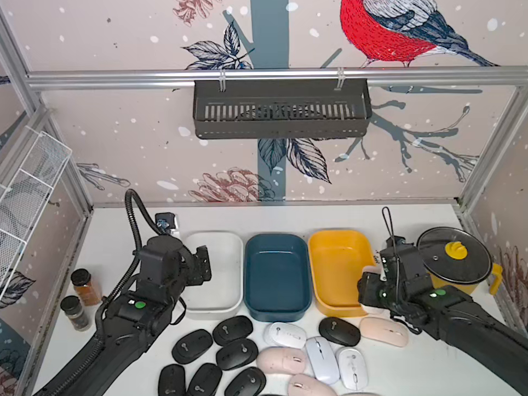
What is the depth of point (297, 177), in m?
1.212
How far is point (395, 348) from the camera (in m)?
0.926
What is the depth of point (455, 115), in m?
1.053
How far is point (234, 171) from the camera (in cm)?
119.6
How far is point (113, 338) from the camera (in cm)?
53.7
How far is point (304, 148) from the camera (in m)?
1.144
